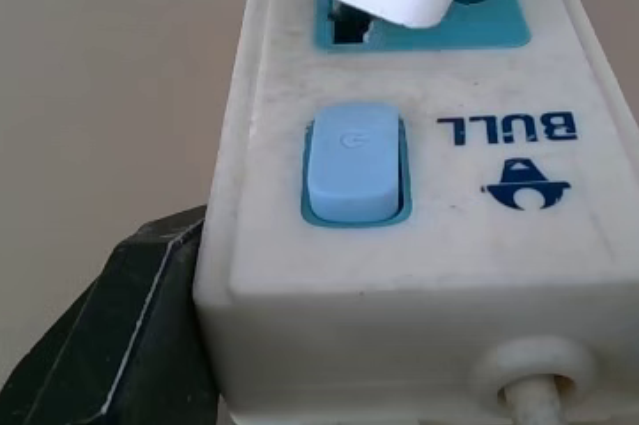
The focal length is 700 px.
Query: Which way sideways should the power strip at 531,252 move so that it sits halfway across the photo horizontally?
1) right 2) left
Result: 2
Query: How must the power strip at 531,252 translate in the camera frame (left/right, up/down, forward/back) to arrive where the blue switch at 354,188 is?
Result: 1.9 cm to the left, then 0.7 cm up, then 0.2 cm forward
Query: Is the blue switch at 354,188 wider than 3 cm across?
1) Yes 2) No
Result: 2
